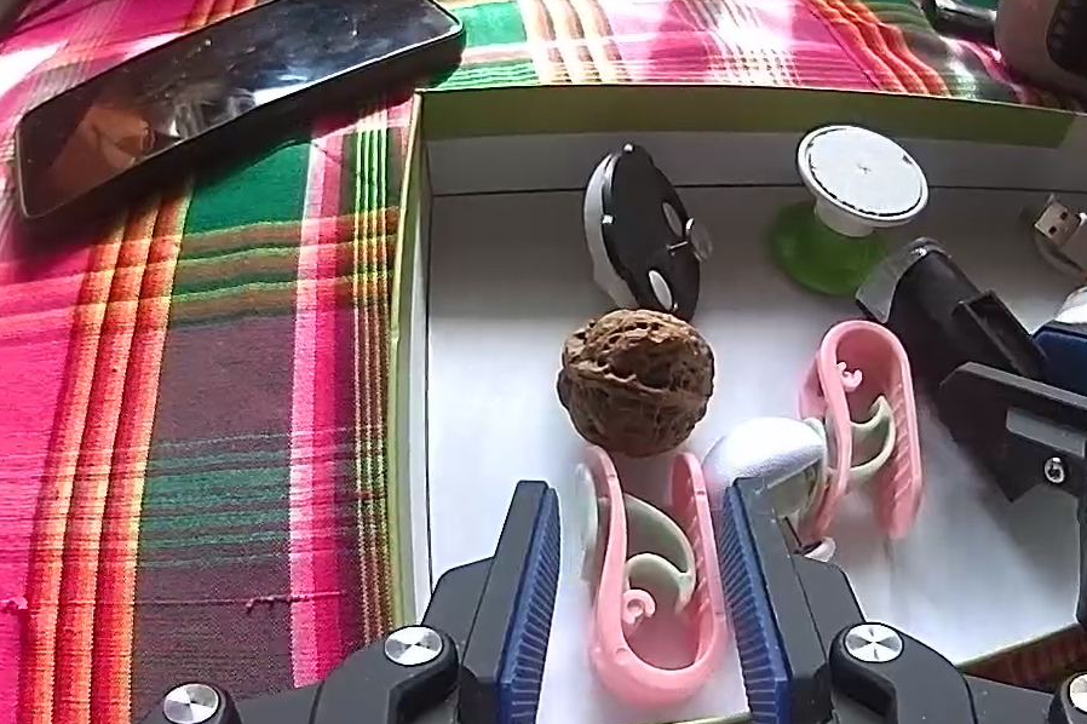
The horizontal direction the walnut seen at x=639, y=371 must move in the image to reach the black phone is left.
The way the black phone must go, vertically in the frame, to land at the walnut is down.
depth from camera, the black phone vs the walnut: farther
